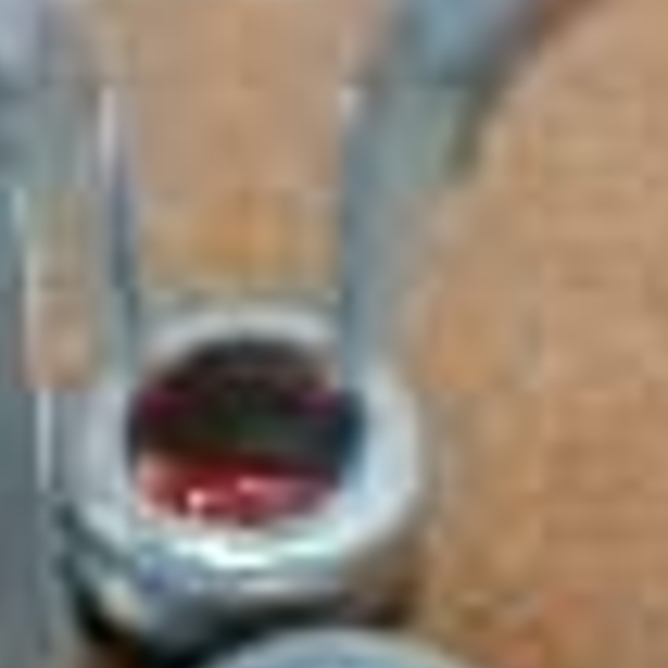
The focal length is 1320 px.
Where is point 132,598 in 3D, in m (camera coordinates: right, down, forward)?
(-0.034, 0.045, 0.226)

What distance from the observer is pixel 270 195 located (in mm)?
344

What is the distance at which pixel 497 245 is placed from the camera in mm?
333

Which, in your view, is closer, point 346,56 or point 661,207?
point 661,207

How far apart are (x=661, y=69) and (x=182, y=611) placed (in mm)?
243

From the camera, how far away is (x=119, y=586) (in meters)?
0.226

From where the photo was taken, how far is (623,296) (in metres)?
0.322

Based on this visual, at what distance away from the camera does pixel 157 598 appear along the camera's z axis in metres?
0.221

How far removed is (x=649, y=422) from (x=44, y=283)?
0.143 m

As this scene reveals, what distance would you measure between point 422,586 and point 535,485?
0.118ft

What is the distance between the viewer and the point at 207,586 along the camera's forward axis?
218 millimetres

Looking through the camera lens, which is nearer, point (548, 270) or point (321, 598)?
point (321, 598)

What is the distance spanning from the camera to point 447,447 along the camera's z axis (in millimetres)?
286

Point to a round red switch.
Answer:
[245,434]

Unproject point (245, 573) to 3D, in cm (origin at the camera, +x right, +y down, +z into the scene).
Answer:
(-1.5, 3.9, 21.8)

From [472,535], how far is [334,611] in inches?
2.10

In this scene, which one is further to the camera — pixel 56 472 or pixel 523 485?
pixel 523 485

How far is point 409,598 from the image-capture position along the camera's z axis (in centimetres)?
25.8
